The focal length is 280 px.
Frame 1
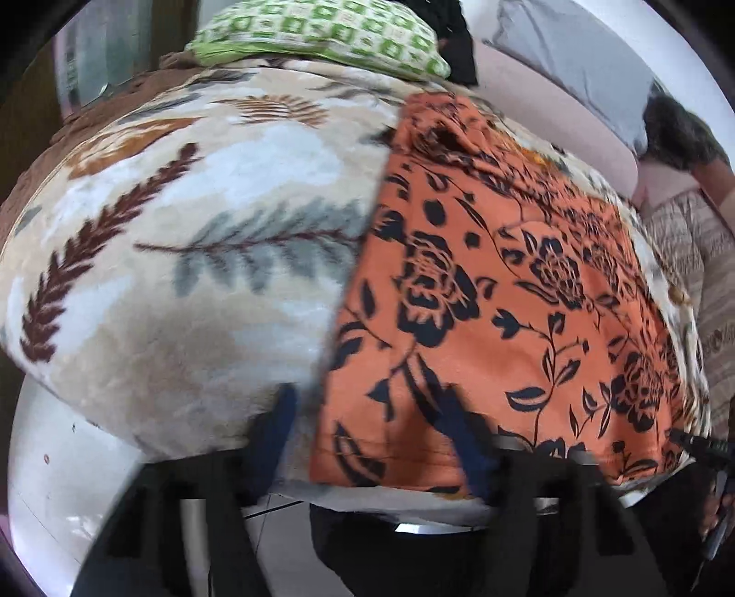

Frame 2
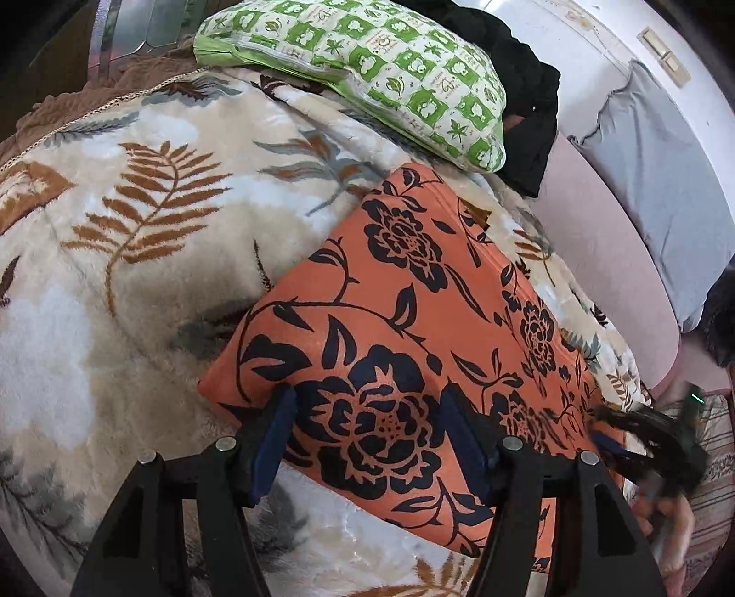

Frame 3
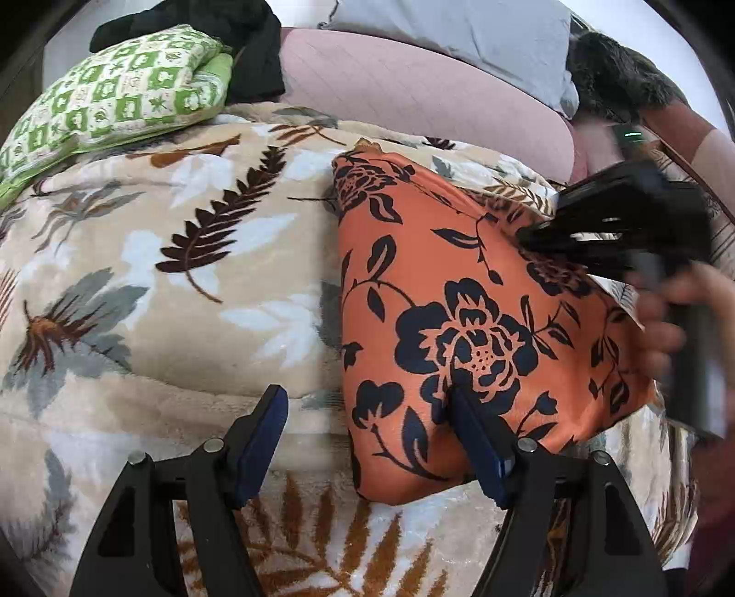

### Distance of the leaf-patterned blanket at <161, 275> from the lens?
Maybe 16.1 cm.

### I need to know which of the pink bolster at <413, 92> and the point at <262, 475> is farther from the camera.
The pink bolster at <413, 92>, it's more distant.

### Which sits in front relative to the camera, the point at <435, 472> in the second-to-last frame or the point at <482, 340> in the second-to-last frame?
the point at <435, 472> in the second-to-last frame

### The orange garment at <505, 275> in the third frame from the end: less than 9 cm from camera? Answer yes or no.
No.

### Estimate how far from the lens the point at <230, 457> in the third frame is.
6.9 cm, roughly.

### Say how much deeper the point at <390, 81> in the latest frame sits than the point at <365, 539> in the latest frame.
23.5 cm more distance.

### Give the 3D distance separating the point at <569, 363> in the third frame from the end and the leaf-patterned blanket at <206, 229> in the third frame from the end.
Somewhere around 24.3 cm.

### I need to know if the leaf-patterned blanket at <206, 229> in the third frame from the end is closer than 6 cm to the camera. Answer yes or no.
No.

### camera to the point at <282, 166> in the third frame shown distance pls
Around 26.2 cm.

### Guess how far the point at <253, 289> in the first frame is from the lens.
Estimated at 12.8 cm.

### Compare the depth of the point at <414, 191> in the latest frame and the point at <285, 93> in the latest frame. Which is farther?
The point at <285, 93> in the latest frame is further.

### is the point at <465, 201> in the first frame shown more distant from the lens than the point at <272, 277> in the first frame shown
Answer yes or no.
Yes.

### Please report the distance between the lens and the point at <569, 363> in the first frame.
It's about 15.3 cm away.

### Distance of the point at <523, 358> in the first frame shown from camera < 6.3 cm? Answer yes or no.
No.

